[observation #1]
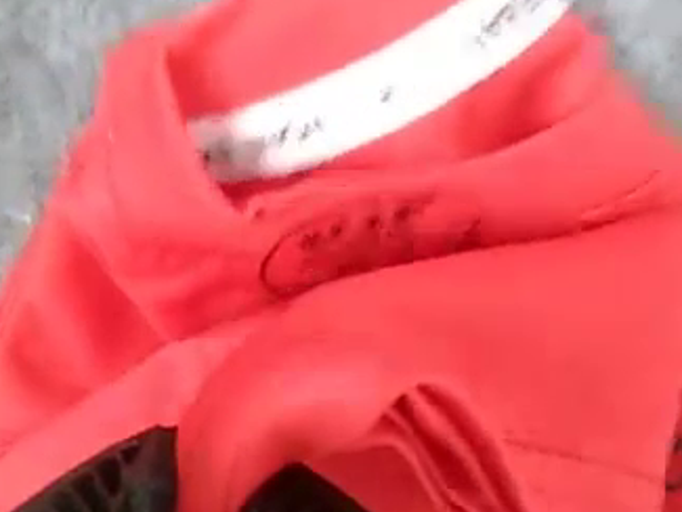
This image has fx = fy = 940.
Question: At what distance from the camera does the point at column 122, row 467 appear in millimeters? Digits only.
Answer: 120

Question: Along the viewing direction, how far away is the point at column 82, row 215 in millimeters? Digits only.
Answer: 156

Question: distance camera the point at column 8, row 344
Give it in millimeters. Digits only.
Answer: 154

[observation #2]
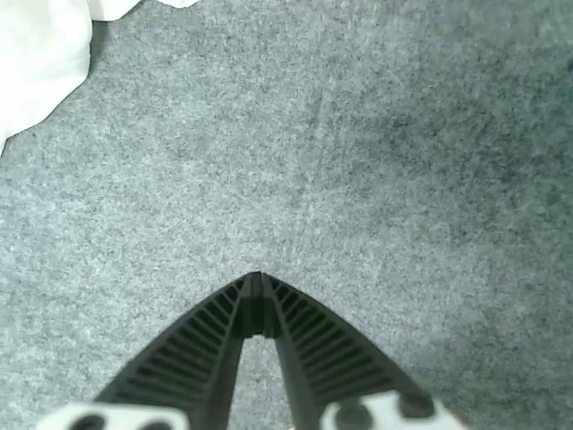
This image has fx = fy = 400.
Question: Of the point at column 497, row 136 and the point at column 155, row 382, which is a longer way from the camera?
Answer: point at column 497, row 136

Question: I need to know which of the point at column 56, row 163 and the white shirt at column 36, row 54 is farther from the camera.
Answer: point at column 56, row 163

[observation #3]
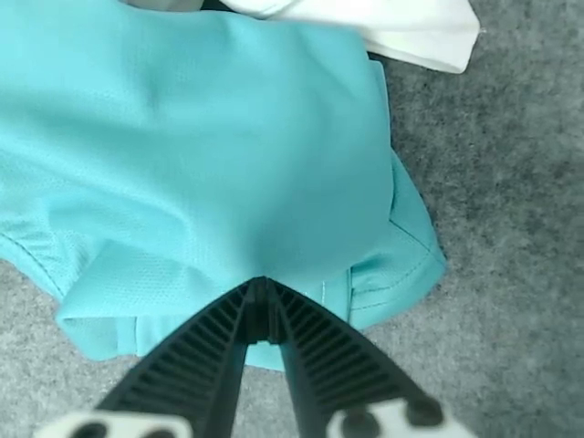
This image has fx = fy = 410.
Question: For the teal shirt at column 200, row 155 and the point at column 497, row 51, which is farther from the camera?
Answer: point at column 497, row 51

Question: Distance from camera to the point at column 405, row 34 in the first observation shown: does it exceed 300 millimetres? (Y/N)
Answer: N.

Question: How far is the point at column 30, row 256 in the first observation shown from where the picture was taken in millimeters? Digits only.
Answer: 159

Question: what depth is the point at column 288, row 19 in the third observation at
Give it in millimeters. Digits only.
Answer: 148

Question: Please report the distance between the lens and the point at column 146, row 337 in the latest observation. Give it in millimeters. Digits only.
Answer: 183

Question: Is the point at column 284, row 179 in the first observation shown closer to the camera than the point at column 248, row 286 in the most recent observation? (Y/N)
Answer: N.

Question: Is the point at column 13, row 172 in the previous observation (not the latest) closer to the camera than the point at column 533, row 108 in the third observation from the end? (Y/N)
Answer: N.

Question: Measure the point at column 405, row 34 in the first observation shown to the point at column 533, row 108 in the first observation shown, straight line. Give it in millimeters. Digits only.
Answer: 24

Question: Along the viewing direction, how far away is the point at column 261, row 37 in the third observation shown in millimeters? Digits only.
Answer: 137

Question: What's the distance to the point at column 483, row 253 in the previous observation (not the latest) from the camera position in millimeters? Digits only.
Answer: 210

